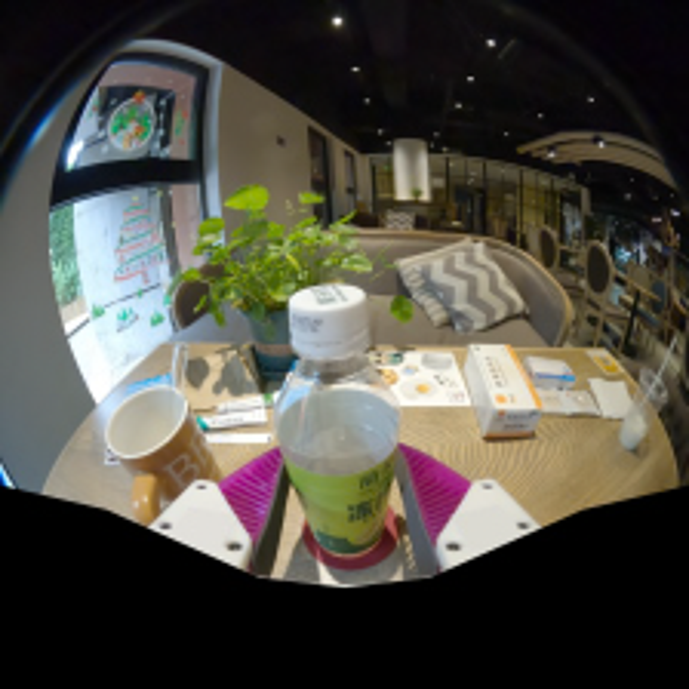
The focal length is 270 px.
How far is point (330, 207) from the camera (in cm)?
408.9
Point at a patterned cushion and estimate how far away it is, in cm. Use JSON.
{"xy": [478, 296], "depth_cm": 103.9}
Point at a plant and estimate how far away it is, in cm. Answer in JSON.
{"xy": [262, 262], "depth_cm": 33.2}
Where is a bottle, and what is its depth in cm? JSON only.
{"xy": [336, 419], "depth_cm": 9.6}
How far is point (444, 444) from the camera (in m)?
0.293
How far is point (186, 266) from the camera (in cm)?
140.2
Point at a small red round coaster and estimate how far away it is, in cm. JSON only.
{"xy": [389, 542], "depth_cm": 19.0}
